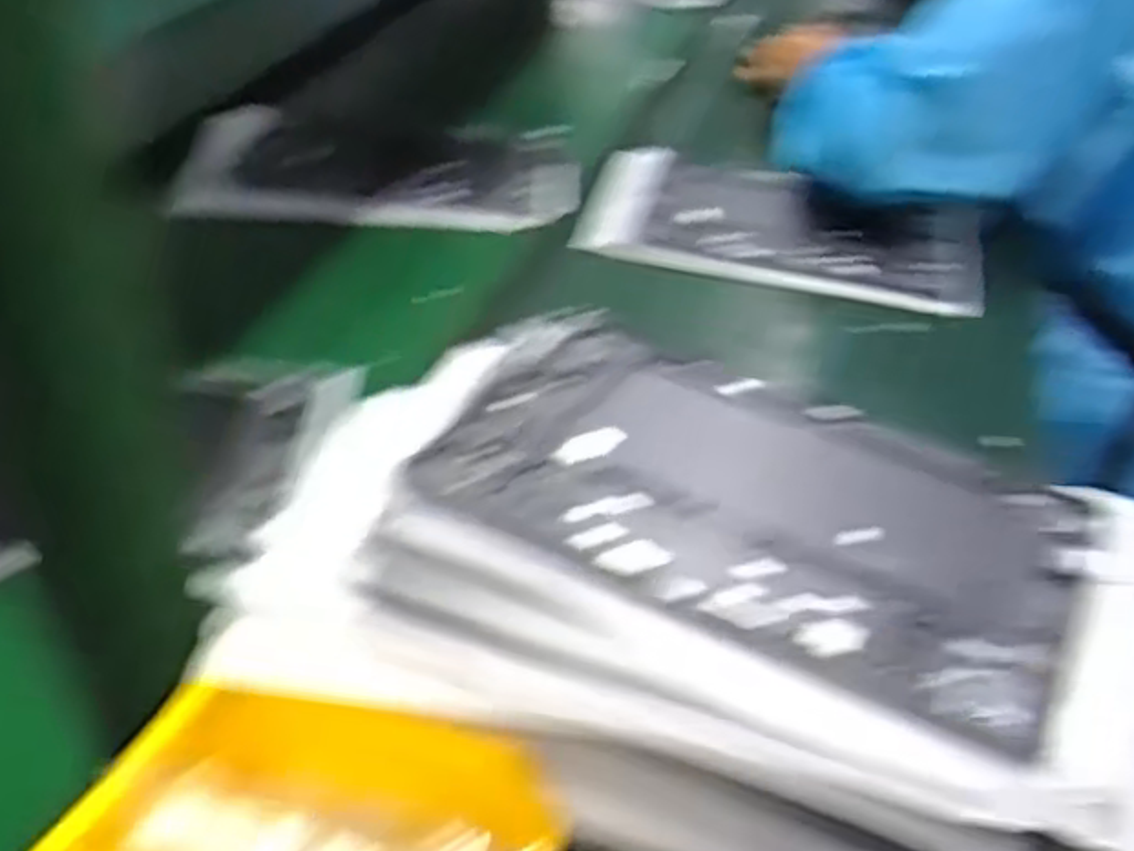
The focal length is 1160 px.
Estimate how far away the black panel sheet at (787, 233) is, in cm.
92.1
